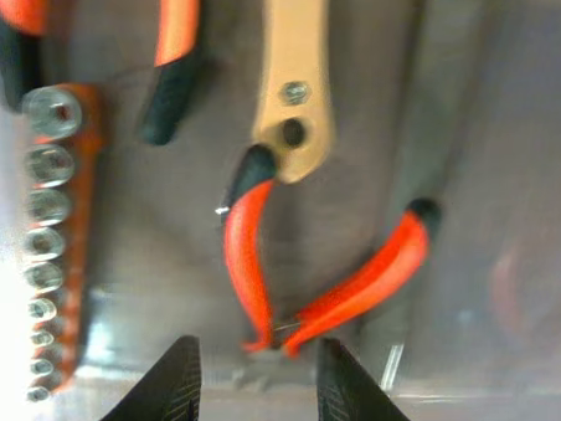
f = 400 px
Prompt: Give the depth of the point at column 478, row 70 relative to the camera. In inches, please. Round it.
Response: 6 inches.

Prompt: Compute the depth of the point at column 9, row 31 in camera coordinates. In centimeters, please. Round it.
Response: 12 centimeters.

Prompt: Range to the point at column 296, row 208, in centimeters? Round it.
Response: 16 centimeters.

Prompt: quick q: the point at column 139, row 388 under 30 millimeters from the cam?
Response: No.

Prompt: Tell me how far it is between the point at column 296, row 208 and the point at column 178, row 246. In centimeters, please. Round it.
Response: 5 centimeters.

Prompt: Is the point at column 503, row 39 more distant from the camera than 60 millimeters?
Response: Yes.

